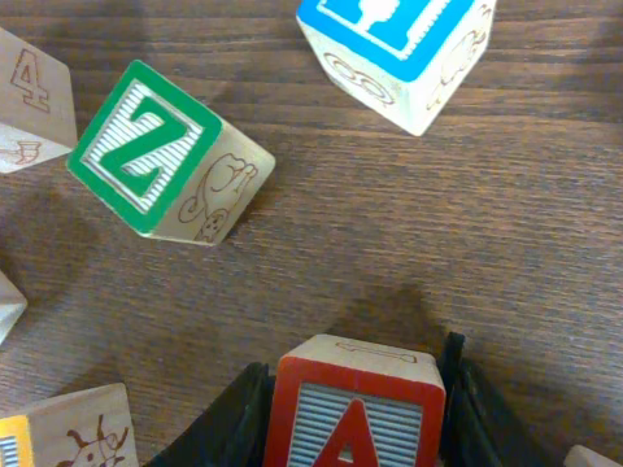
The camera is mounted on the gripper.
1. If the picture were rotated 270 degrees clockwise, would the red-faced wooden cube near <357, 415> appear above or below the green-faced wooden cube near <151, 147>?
above
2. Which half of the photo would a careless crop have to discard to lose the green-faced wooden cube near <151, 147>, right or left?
left
